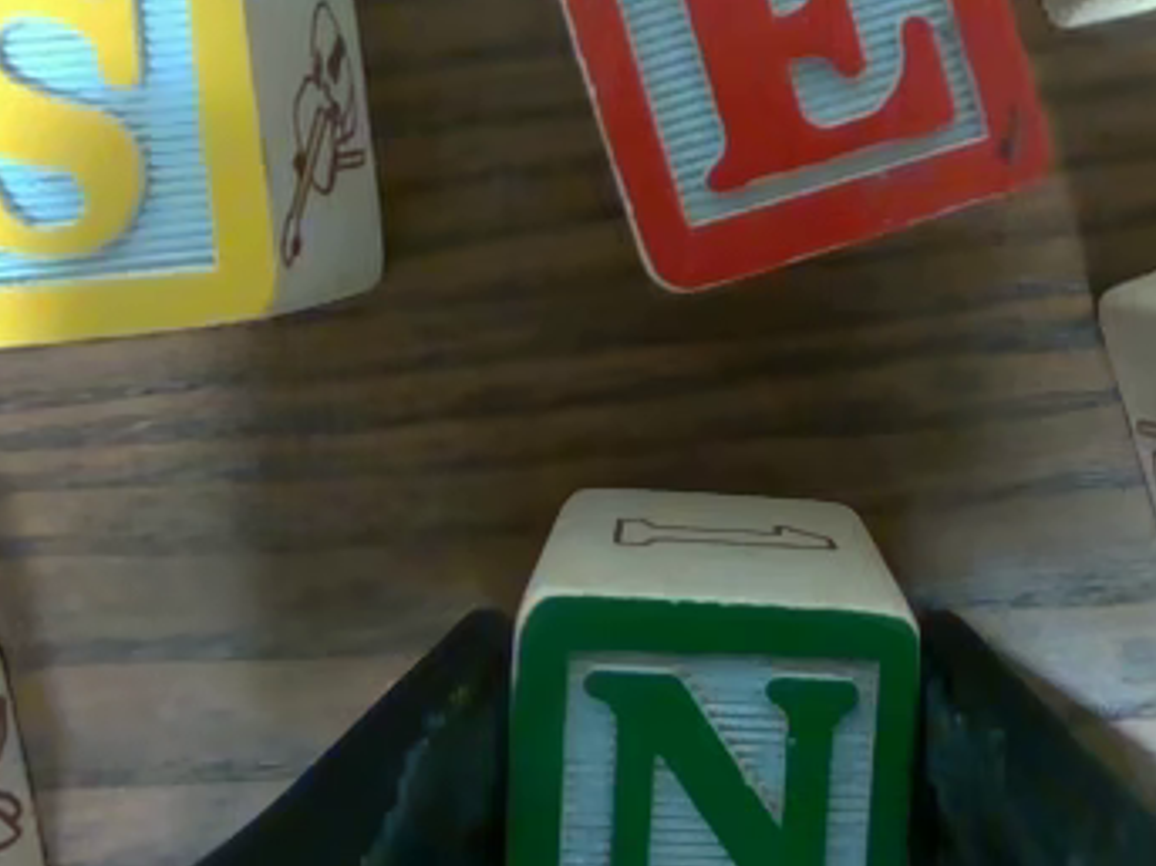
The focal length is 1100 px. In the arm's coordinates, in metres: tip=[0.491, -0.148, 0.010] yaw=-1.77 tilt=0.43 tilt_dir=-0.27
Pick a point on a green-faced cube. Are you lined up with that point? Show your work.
Green-faced cube: pixel (716, 625)
Spot straight below the gripper: (688, 674)
Gap right in the image ≈ 0.001 m
Gap up in the image ≈ 0.009 m
Image right, in the arm's axes = (cos(yaw), sin(yaw)) = (cos(-1.77), sin(-1.77)) = (-0.198, -0.980)
Image up, in the arm's axes = (-sin(yaw), cos(yaw)) = (0.980, -0.198)
Move = gap right * image right + gap up * image up = 0.001 * (-0.198, -0.980) + 0.009 * (0.980, -0.198) = (0.009, -0.003) m
Target = tip + move = (0.491, -0.148) + (0.009, -0.003) = (0.500, -0.151) m
Length of the move = sqrt(0.009^2 + (-0.003)^2) = 0.009 m
Lined up (within 0.02 m)? 0.009 < 0.02, so yes
